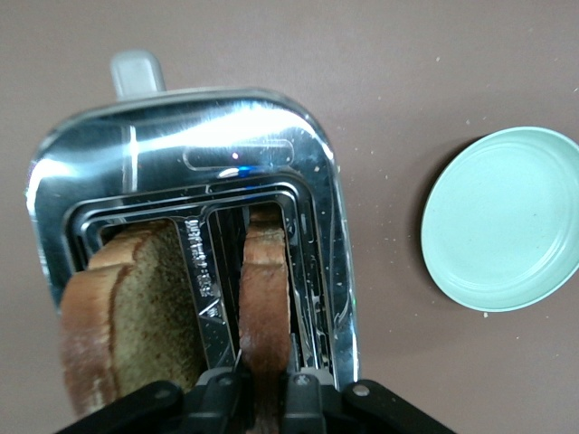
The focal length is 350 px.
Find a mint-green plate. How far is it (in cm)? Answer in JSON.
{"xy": [502, 221], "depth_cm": 38.2}
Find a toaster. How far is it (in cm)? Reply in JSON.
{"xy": [195, 173], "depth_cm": 16.1}
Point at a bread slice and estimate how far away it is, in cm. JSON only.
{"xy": [266, 298], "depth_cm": 13.0}
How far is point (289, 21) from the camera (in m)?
0.32
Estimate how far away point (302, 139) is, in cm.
16.5
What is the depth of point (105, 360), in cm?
13.0
